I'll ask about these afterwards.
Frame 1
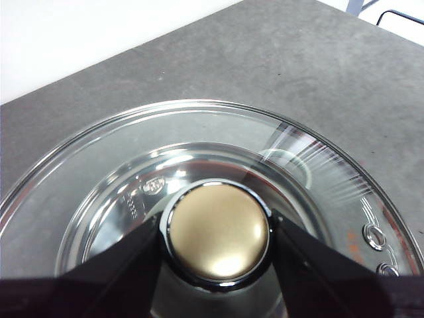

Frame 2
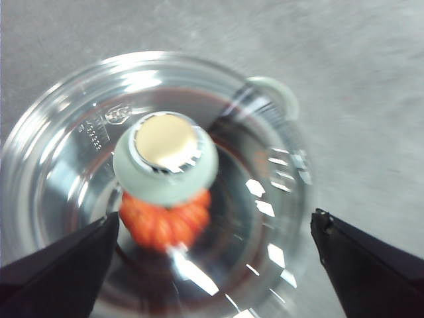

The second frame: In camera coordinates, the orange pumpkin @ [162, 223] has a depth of two hundred sixty-three millimetres.
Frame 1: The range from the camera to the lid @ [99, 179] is one hundred eighty-six millimetres.
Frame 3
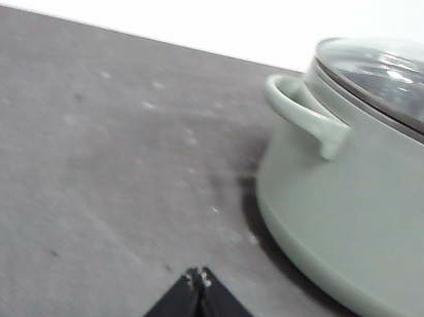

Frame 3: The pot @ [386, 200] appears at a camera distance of two hundred seventy-two millimetres.
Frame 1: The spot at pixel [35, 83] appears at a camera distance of five hundred seventy-five millimetres.
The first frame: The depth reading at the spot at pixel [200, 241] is one hundred four millimetres.
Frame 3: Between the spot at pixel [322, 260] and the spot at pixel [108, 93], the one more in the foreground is the spot at pixel [322, 260].
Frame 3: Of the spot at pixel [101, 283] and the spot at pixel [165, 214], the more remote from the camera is the spot at pixel [165, 214].
